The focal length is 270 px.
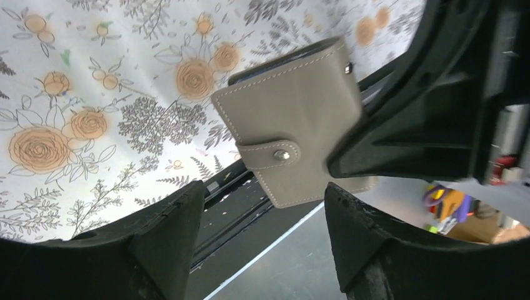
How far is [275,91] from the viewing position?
15.0 cm

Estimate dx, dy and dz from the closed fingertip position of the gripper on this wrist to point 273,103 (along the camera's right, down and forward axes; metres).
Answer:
(0.006, -0.047, 0.006)

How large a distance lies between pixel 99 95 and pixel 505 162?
11.48 inches

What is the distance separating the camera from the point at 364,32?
38.4 cm

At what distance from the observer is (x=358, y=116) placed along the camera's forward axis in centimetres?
15.9

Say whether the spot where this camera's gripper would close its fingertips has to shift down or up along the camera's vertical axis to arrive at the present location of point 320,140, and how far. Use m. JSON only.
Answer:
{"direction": "up", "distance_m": 0.026}

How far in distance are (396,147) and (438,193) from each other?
606mm

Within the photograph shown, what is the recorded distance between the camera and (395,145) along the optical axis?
15.6cm

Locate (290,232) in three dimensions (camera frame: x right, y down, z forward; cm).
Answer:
(3.8, 12.4, 42.2)

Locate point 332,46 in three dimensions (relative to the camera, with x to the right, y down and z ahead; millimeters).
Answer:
(34, -54, 135)

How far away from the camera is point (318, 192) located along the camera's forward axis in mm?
193

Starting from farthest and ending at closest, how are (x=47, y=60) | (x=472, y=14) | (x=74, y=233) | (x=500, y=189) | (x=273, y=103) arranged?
(x=500, y=189) > (x=74, y=233) > (x=47, y=60) > (x=273, y=103) > (x=472, y=14)

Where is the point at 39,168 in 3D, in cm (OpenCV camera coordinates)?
(-19.5, 1.3, 22.8)

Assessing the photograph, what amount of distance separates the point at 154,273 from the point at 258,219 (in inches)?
11.74

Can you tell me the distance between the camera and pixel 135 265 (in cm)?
7.1

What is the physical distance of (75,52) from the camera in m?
0.218

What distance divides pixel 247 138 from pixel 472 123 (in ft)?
0.398

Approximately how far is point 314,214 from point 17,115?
381 millimetres

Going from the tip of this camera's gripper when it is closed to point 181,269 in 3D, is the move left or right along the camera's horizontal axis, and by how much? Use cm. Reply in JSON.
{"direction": "left", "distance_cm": 3.2}

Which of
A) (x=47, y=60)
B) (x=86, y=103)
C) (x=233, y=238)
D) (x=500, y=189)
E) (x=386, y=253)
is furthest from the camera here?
(x=233, y=238)

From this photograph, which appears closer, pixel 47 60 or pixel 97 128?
pixel 47 60

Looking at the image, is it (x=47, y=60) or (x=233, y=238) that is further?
(x=233, y=238)

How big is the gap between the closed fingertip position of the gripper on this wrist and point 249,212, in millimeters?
228

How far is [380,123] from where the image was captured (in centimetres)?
15.3

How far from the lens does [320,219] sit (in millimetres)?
452

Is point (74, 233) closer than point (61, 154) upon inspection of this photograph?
No

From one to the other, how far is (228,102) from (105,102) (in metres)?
0.149
